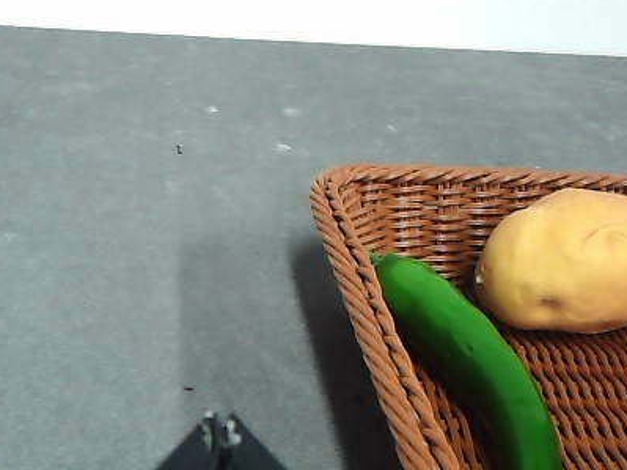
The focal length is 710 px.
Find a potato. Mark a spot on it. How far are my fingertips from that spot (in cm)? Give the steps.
Where the fingertips would meet: at (226, 466), depth ~ 12.3 cm
Potato: at (580, 261), depth ~ 29.8 cm
Ahead = object depth - fingertip depth = 29.8 - 12.3 = 17.5 cm
Right of the fingertips ~ 14.8 cm
Down from the fingertips ~ -4.3 cm
Straight-line distance = sqrt(ahead**2 + right**2 + down**2) = sqrt(17.5**2 + 14.8**2 + (-4.3)**2) = 23.3 cm
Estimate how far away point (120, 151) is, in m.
0.494
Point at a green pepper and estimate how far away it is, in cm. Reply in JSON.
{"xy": [448, 332], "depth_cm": 29.1}
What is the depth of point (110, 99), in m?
0.571
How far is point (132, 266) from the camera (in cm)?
37.9
